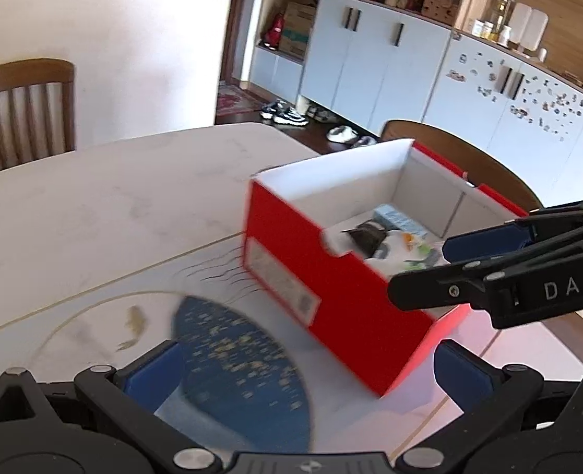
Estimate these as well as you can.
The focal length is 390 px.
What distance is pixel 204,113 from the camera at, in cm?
Estimated at 142.8 cm.
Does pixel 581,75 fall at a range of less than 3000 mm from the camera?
Yes.
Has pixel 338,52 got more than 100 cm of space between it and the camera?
Yes.
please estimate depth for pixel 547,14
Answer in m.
Somewhere near 1.543 m.
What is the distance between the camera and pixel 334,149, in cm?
I'd estimate 253.1 cm.
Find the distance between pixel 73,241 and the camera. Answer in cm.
Roughly 40.0 cm.
